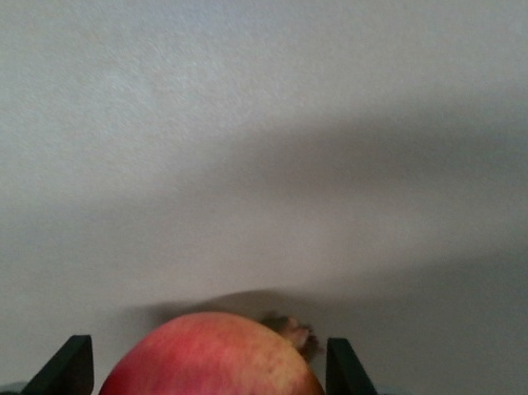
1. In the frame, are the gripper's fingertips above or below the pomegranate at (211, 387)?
above
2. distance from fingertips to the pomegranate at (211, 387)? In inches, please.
1.6
